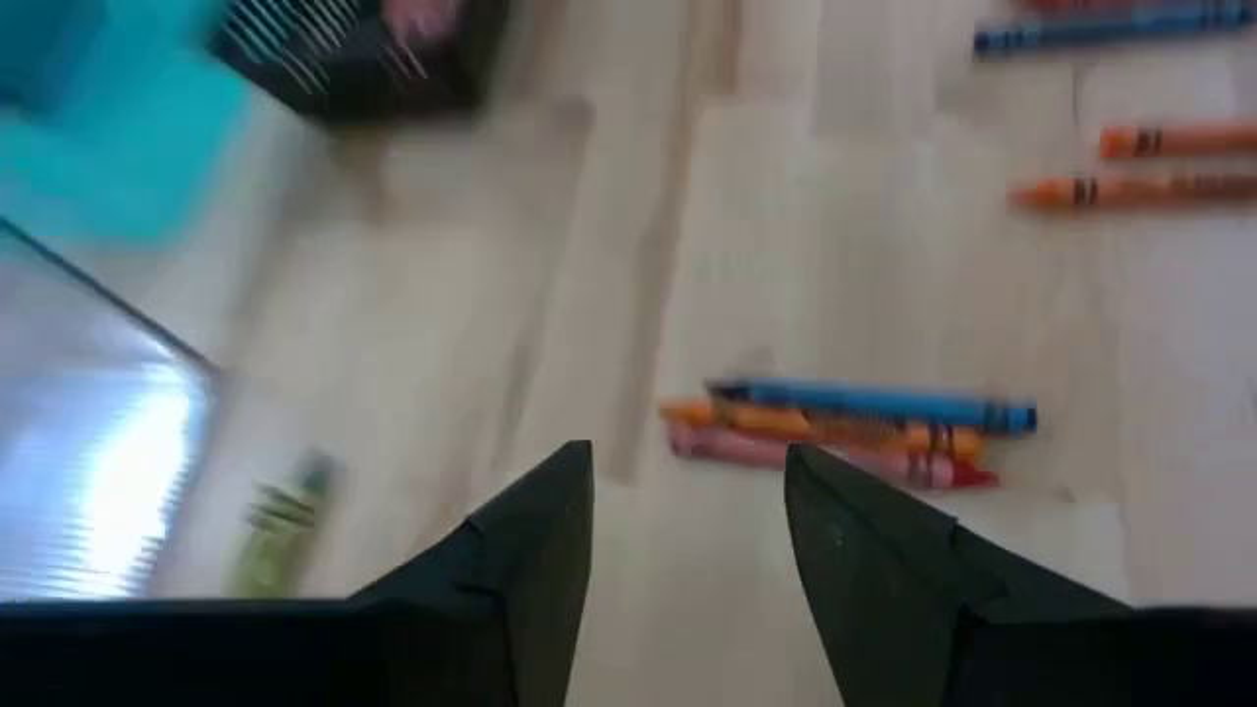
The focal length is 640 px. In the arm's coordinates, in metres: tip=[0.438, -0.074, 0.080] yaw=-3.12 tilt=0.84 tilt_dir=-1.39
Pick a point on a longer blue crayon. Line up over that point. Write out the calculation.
Longer blue crayon: at (996, 415)
Going straight down, the gripper lands at: (721, 555)
Error right in the picture ≈ 0.079 m
Error up in the picture ≈ 0.033 m
Picture right, in the arm's axes = (cos(yaw), sin(yaw)) = (cos(-3.12), sin(-3.12)) = (-1.000, -0.022)
Picture up, in the arm's axes = (-sin(yaw), cos(yaw)) = (0.022, -1.000)
Move = error right * picture right + error up * picture up = 0.079 * (-1.000, -0.022) + 0.033 * (0.022, -1.000) = (-0.078, -0.035) m
New position = tip + move = (0.438, -0.074) + (-0.078, -0.035) = (0.360, -0.109) m
Length of the move = sqrt((-0.078)^2 + (-0.035)^2) = 0.085 m
Lined up to begin with (within 0.02 m)? 0.085 >= 0.02, so no
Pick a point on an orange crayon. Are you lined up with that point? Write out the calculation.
Orange crayon: at (778, 423)
Going straight down, the gripper lands at: (721, 555)
Error right in the picture ≈ 0.020 m
Error up in the picture ≈ 0.036 m
Picture right, in the arm's axes = (cos(yaw), sin(yaw)) = (cos(-3.12), sin(-3.12)) = (-1.000, -0.022)
Picture up, in the arm's axes = (-sin(yaw), cos(yaw)) = (0.022, -1.000)
Move = error right * picture right + error up * picture up = 0.020 * (-1.000, -0.022) + 0.036 * (0.022, -1.000) = (-0.019, -0.036) m
New position = tip + move = (0.438, -0.074) + (-0.019, -0.036) = (0.419, -0.110) m
Length of the move = sqrt((-0.019)^2 + (-0.036)^2) = 0.041 m
Lined up (within 0.02 m)? 0.041 >= 0.02, so no
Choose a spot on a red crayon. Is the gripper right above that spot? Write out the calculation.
Red crayon: at (700, 442)
Going straight down, the gripper lands at: (721, 555)
Error right in the picture ≈ -0.004 m
Error up in the picture ≈ 0.032 m
Picture right, in the arm's axes = (cos(yaw), sin(yaw)) = (cos(-3.12), sin(-3.12)) = (-1.000, -0.022)
Picture up, in the arm's axes = (-sin(yaw), cos(yaw)) = (0.022, -1.000)
Move = error right * picture right + error up * picture up = -0.004 * (-1.000, -0.022) + 0.032 * (0.022, -1.000) = (0.005, -0.032) m
New position = tip + move = (0.438, -0.074) + (0.005, -0.032) = (0.443, -0.106) m
Length of the move = sqrt(0.005^2 + (-0.032)^2) = 0.032 m
Lined up (within 0.02 m)? 0.032 >= 0.02, so no
